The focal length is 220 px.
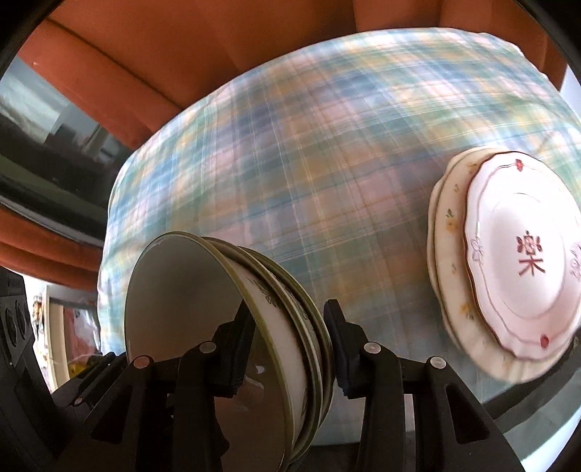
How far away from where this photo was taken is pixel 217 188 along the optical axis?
0.865 ft

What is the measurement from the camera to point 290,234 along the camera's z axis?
0.208 meters

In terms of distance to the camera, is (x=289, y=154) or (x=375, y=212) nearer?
(x=375, y=212)

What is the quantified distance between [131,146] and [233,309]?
0.587 m

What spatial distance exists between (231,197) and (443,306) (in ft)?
0.769

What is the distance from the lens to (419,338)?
141 millimetres

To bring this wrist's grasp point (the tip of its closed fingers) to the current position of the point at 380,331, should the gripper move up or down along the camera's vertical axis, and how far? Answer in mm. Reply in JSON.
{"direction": "down", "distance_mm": 28}

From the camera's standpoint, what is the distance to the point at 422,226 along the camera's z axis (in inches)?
6.49

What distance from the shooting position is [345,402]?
0.474 ft

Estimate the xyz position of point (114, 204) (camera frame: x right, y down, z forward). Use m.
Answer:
(-0.404, -0.103, 0.396)

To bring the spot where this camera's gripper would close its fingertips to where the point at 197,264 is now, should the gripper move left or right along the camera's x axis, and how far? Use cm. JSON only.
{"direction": "left", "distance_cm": 5.0}

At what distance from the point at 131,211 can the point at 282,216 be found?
319 millimetres

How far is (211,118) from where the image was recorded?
33.3cm

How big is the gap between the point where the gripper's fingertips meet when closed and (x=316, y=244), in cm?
8.2

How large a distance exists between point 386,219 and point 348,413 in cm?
16.7

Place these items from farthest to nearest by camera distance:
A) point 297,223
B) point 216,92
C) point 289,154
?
point 216,92 → point 289,154 → point 297,223

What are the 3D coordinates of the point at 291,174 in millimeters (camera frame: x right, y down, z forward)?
(4, -80, 229)

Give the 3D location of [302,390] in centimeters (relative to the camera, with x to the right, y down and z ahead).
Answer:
(0.5, 4.9, 6.6)

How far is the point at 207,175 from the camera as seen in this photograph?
0.280 m

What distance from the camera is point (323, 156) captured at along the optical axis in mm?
222

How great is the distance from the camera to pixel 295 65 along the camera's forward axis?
30.5cm

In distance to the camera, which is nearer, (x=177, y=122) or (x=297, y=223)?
(x=297, y=223)

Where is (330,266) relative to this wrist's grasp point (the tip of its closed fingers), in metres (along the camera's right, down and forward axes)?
(0.034, -0.021, 0.056)

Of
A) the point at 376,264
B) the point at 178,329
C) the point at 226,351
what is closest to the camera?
the point at 226,351

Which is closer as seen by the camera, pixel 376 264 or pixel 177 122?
pixel 376 264

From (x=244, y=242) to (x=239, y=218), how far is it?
0.030 metres

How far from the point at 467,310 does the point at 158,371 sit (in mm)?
161
